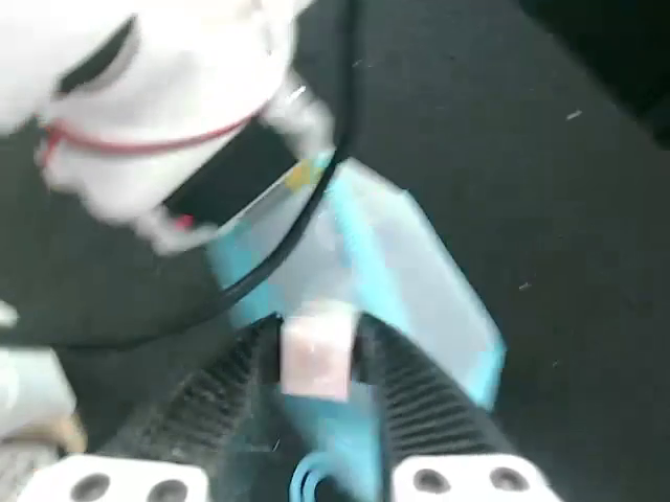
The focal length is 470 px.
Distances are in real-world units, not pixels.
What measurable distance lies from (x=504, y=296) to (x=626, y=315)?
89 millimetres

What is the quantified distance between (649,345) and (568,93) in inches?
8.28

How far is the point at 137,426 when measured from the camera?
8.4 cm

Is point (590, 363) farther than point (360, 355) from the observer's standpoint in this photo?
Yes

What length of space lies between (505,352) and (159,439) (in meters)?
0.268

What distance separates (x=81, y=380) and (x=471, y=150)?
303 millimetres

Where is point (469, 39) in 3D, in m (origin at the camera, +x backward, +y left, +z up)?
(-0.405, -0.120, 0.177)

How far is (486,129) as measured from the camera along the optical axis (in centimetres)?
37.1

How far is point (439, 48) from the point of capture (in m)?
0.397

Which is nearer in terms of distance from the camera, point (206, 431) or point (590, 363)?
point (206, 431)

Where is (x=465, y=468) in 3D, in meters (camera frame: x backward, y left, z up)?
(-0.075, -0.022, -0.035)

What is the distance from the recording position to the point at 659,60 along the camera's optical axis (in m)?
0.593

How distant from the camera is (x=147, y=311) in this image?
11.04 inches

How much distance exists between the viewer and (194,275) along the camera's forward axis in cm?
29.3

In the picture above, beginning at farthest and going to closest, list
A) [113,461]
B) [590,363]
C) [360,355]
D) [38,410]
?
1. [590,363]
2. [38,410]
3. [360,355]
4. [113,461]

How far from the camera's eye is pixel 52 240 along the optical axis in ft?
0.945

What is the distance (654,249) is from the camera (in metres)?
0.352

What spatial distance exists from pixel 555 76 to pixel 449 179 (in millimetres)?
150

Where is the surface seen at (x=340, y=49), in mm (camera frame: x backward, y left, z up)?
(-381, -10, 158)

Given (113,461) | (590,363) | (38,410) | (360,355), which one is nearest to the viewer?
(113,461)

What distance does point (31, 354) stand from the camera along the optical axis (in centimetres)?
24.8

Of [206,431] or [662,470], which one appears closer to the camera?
[206,431]

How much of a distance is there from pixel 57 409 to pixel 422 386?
0.222 metres
